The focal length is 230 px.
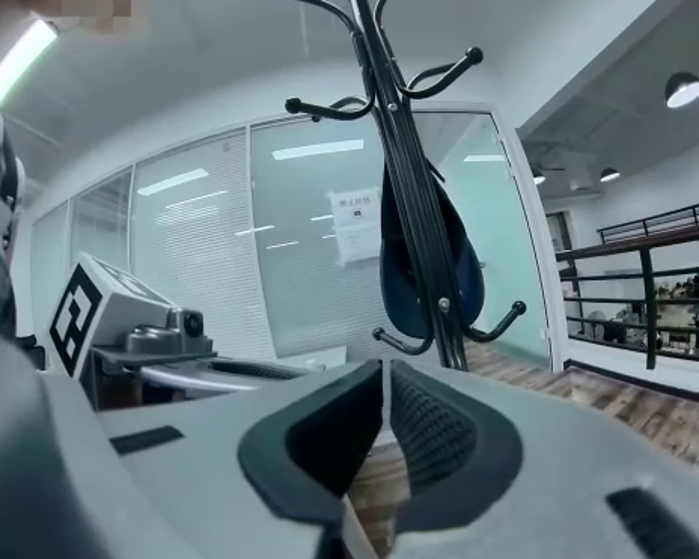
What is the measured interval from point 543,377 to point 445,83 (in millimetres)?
2171

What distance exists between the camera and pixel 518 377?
1.558 meters

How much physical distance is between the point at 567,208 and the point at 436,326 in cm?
534.3

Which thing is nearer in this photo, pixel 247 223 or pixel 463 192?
pixel 247 223

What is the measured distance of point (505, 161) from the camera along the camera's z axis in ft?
4.813

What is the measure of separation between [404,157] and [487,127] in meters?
2.070

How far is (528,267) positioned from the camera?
1537 mm

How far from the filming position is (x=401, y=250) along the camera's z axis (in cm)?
32.4

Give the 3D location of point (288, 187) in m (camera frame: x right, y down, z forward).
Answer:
(-0.417, -0.596, 1.419)

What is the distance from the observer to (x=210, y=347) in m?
0.172

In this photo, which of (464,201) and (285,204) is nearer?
(285,204)

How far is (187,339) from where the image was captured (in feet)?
0.499

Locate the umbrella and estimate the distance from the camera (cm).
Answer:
(467, 274), 28.1 cm

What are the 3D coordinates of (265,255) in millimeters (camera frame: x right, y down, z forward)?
(-532, -144, 1418)

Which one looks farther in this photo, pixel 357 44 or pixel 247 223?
pixel 247 223

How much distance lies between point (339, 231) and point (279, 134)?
2.804ft

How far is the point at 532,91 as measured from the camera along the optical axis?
1.055 m

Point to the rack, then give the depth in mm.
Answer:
(390, 97), 229 mm

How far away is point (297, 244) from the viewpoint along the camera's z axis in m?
1.416
